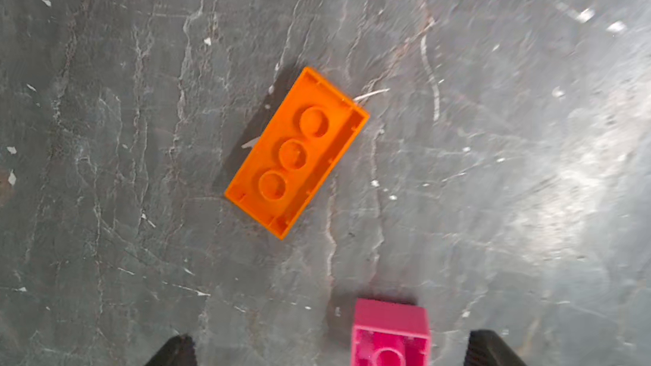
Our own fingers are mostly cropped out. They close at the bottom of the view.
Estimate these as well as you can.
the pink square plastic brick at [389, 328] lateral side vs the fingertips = Right.
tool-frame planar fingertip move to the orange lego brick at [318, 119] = 5mm to the left and 19mm up.
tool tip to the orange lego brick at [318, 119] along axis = 88mm.
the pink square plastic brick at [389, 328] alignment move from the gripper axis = 24mm to the right and 51mm down.
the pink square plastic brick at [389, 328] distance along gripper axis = 50mm.
